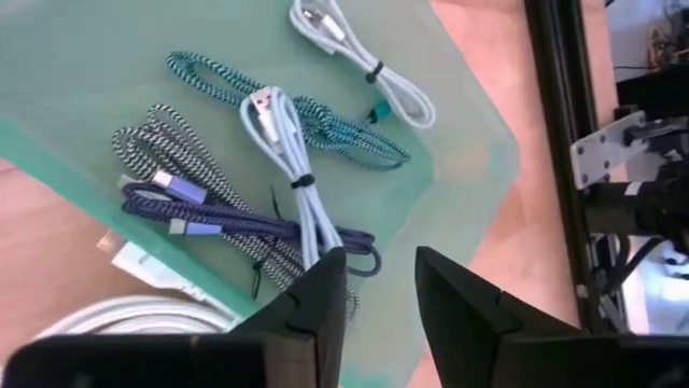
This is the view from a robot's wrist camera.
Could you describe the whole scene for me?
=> Several bundled cables in white, teal, purple and black-and-white lie in a translucent green container on a light wooden-looking surface. Two black gripper fingers reach in from the bottom edge, and some dark equipment with a metal bracket is visible on the right.
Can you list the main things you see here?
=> Bundled cables, a green tray, black gripper fingers
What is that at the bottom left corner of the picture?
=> A coiled white cable
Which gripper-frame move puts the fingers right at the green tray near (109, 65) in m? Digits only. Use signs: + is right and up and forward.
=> (-0.124, 0.058, 0.079)
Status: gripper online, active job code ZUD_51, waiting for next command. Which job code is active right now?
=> The active job code is ZUD_51.
